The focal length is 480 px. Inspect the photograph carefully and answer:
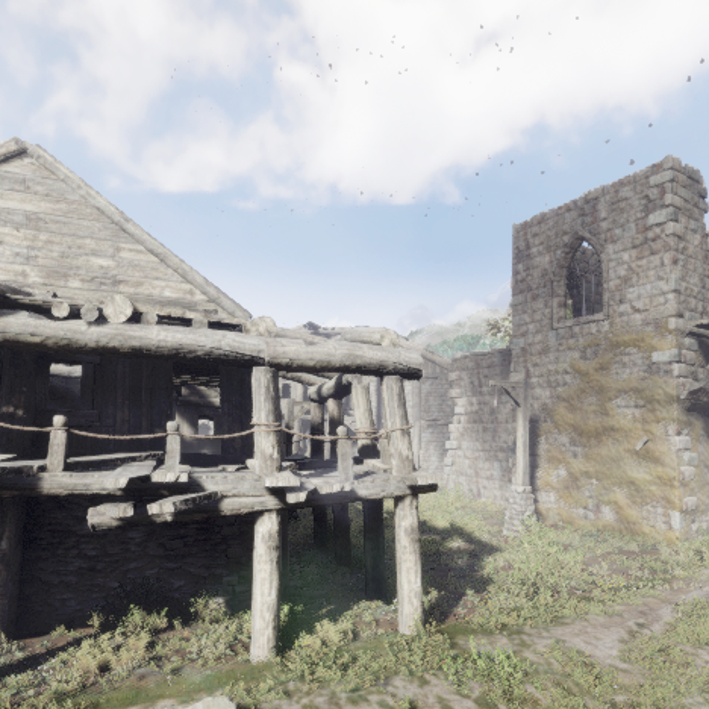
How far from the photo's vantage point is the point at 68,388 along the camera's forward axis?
757 inches

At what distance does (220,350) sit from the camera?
312 inches

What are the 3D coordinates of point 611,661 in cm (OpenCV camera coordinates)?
(370, 443, 658)

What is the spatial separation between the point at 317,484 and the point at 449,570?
658 cm

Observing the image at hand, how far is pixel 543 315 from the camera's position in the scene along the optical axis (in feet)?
59.1

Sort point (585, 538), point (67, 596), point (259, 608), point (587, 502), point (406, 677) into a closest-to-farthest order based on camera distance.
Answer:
point (406, 677), point (259, 608), point (67, 596), point (585, 538), point (587, 502)

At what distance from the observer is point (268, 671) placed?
6.40 meters

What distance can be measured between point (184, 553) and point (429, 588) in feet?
17.0

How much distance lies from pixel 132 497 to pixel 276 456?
2.25 meters

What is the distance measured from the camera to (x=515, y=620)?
814 cm

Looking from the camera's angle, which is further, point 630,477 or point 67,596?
point 630,477

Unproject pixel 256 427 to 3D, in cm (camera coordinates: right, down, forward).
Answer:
(-159, 123, 786)

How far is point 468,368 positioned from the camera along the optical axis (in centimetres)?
2290

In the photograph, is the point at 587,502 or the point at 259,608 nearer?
the point at 259,608

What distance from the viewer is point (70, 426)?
8877 mm

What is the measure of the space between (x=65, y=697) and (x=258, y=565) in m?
2.79

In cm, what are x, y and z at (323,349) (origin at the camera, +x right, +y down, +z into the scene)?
(-53, -5, 848)

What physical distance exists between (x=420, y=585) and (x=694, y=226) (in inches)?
558

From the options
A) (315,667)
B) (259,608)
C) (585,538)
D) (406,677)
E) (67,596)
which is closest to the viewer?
(406,677)

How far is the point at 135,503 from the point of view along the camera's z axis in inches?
268

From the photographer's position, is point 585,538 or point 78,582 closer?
point 78,582

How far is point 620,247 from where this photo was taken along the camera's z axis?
51.7 ft

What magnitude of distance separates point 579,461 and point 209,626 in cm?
1274
